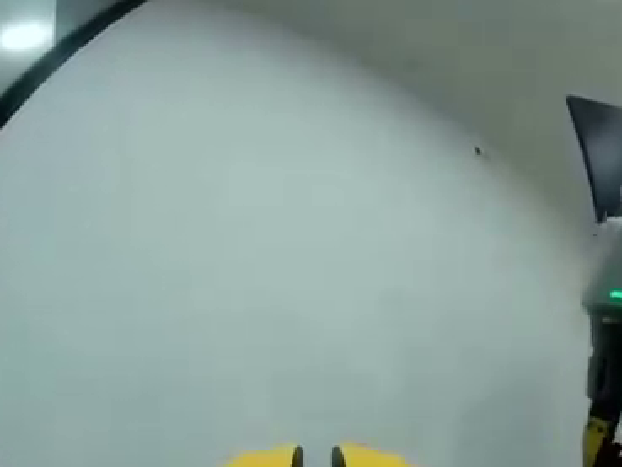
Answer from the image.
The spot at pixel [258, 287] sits 73.8 centimeters from the camera.
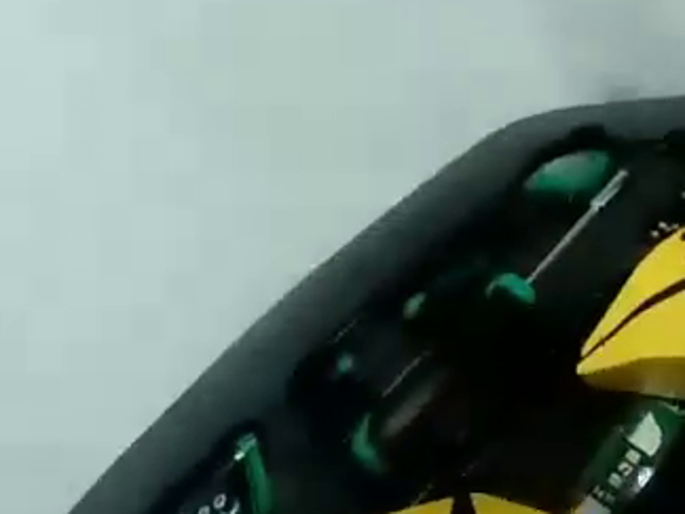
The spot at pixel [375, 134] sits 52.7 centimeters from the camera.
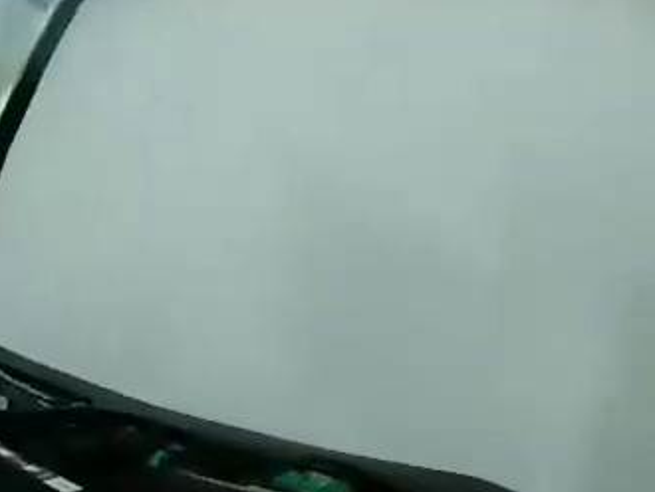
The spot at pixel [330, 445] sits 55.9 centimeters from the camera.
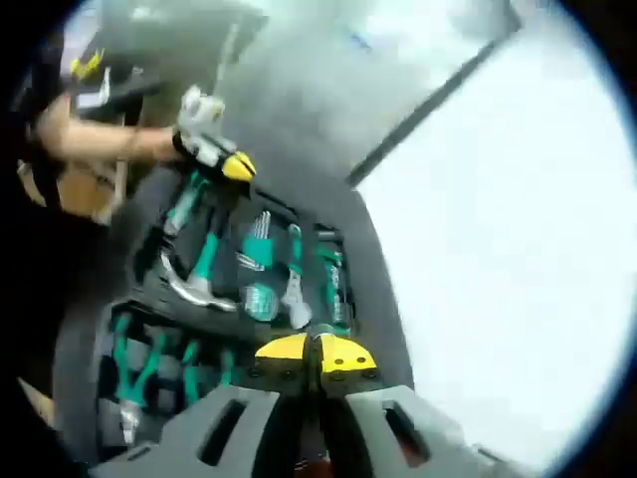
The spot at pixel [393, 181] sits 81.6 centimeters from the camera.
